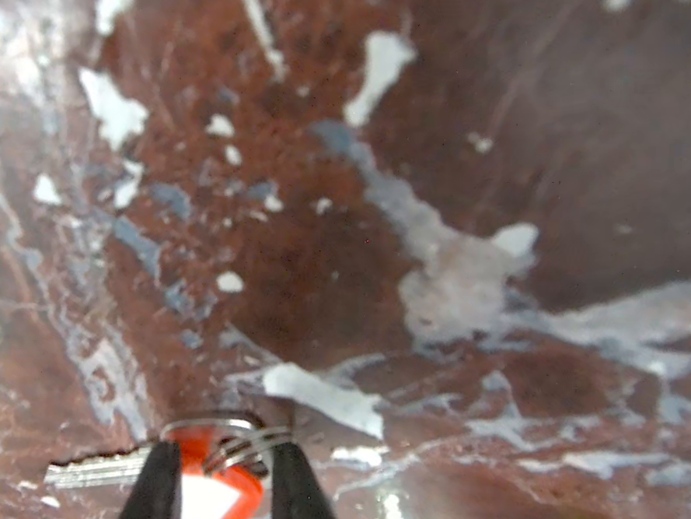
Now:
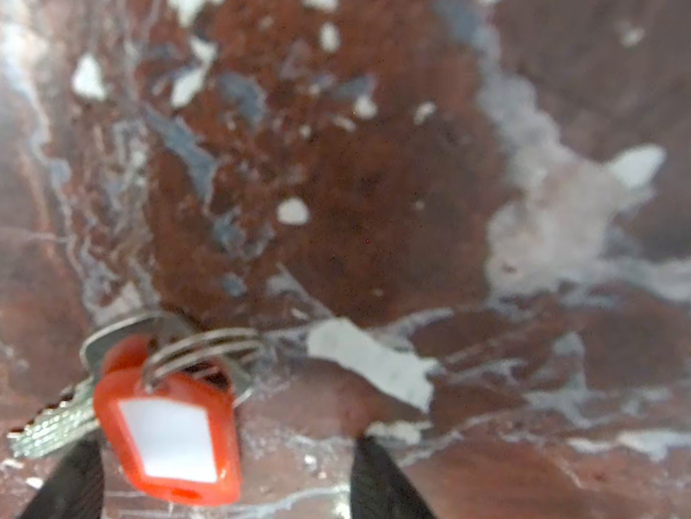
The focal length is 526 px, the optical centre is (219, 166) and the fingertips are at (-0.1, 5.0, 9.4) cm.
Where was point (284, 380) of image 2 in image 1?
[250, 414]
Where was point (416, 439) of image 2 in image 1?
[377, 461]
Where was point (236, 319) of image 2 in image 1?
[199, 366]
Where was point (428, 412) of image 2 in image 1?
[383, 439]
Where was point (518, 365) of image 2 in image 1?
[454, 399]
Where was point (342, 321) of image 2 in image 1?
[290, 366]
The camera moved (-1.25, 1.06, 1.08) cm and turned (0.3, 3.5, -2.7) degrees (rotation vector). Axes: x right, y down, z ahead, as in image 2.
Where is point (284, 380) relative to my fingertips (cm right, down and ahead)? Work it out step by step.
In image 1: (250, 414)
Lens distortion: small
Without the rotation = (250, 414) rotated by (-0.3, -3.5, 2.7) degrees = (206, 418)
Disparity in x = 206 - 284 = -78 px
Pixels from centre = 206 - 219 = -13 px
Depth = (focal length * move right - pixels from centre * move ahead) / disparity = (526 * (-1.25) - (-13) * 1.08) / (-78) = (-657.5 - (-14.04)) / (-78) = -643.46 / (-78) = 8.2 cm
Right of the camera ~ 1.0 cm
Down from the camera ~ 3.1 cm
Offset = (right, down, depth) - fingertips = (1.0, 3.1, 8.2) - (-0.1, 5.0, 9.4) = (1.1, -1.9, -1.2) cm
If I closed now, would that point be between the fingertips? no
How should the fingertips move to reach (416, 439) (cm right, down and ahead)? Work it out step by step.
In image 1: (377, 461)
Lens distortion: small
Without the rotation = (377, 461) rotated by (-0.3, -3.5, 2.7) degrees = (329, 466)
Disparity in x = 329 - 416 = -87 px
Pixels from centre = 329 - 219 = 110 px
Depth = (focal length * move right - pixels from centre * move ahead) / disparity = (526 * (-1.25) - 110 * 1.08) / (-87) = (-657.5 - 118.8) / (-87) = -776.3 / (-87) = 8.9 cm
Right of the camera ~ 3.4 cm
Down from the camera ~ 4.3 cm
Offset = (right, down, depth) - fingertips = (3.4, 4.3, 8.9) - (-0.1, 5.0, 9.4) = (3.5, -0.7, -0.5) cm
If I closed now, would that point be between the fingertips? maybe
